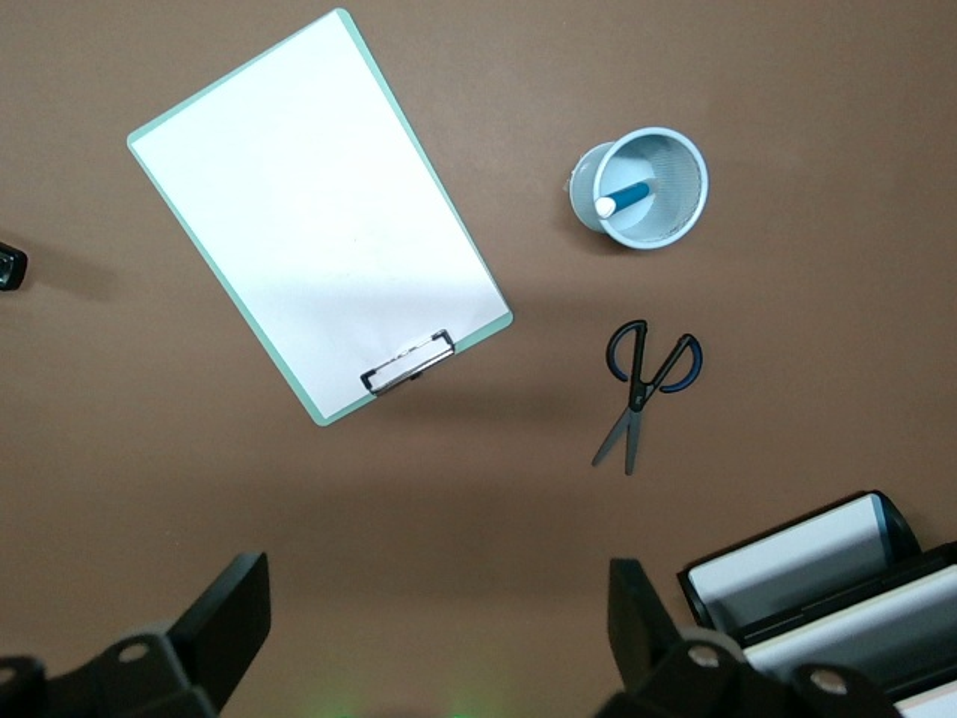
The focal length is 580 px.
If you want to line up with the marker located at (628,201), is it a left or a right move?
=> Right.
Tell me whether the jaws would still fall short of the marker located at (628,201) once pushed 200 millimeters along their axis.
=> Yes.
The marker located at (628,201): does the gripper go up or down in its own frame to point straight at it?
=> Up.
